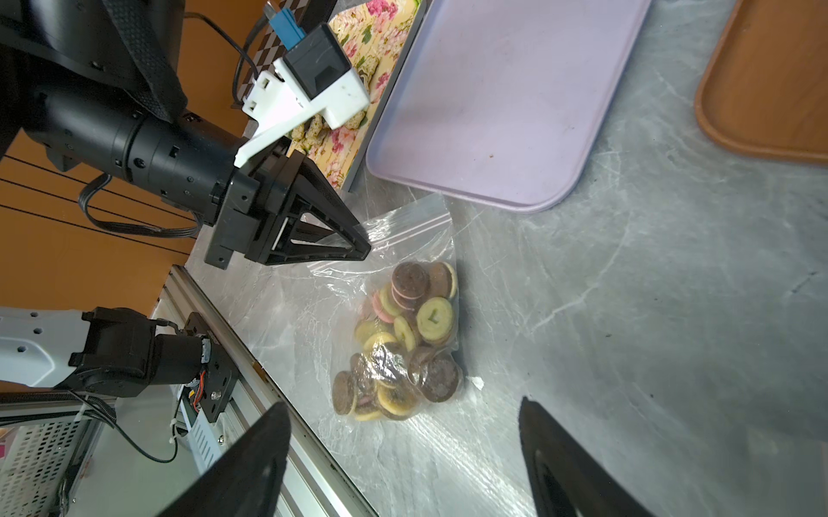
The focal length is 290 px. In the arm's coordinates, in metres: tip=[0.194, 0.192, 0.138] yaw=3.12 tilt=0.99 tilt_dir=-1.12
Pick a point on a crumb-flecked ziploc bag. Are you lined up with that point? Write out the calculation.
Crumb-flecked ziploc bag: pixel (395, 370)
Spot straight below the gripper: (515, 397)
Error right in the image ≈ -0.072 m
Error up in the image ≈ 0.014 m
Image right, in the arm's axes = (cos(yaw), sin(yaw)) = (cos(3.12), sin(3.12)) = (-1.000, 0.022)
Image up, in the arm's axes = (-sin(yaw), cos(yaw)) = (-0.022, -1.000)
Move = error right × image right + error up × image up = -0.072 × (-1.000, 0.022) + 0.014 × (-0.022, -1.000) = (0.072, -0.016) m
Goal = tip + move = (0.194, 0.192) + (0.072, -0.016) = (0.266, 0.176) m
Length of the move = √(0.072² + (-0.016)²) = 0.074 m
Lined up (within 0.02 m)? 0.074 ≥ 0.02, so no
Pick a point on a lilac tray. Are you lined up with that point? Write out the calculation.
Lilac tray: pixel (490, 124)
Spot straight below the gripper: (515, 397)
Error right in the image ≈ 0.007 m (measured parallel to the ground, though from here the point appears left of the landing spot)
Error up in the image ≈ 0.207 m
Image right, in the arm's axes = (cos(yaw), sin(yaw)) = (cos(3.12), sin(3.12)) = (-1.000, 0.022)
Image up, in the arm's axes = (-sin(yaw), cos(yaw)) = (-0.022, -1.000)
Move = error right × image right + error up × image up = 0.007 × (-1.000, 0.022) + 0.207 × (-0.022, -1.000) = (-0.012, -0.207) m
Goal = tip + move = (0.194, 0.192) + (-0.012, -0.207) = (0.182, -0.015) m
Length of the move = √((-0.012)² + (-0.207)²) = 0.207 m
Lined up (within 0.02 m)? 0.207 ≥ 0.02, so no
